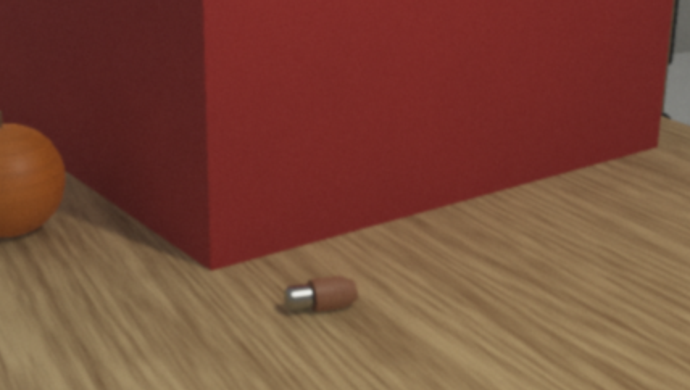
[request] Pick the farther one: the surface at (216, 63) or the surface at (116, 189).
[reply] surface at (116, 189)
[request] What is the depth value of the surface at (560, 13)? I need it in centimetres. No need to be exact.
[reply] 71
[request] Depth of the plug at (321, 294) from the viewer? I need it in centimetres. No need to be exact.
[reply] 53
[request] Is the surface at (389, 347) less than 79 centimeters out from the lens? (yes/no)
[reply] Yes.
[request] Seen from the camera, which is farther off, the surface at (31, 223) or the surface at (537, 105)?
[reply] surface at (537, 105)
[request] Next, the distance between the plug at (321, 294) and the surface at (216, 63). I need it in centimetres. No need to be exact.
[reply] 14
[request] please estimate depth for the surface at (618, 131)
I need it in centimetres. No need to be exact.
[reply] 78
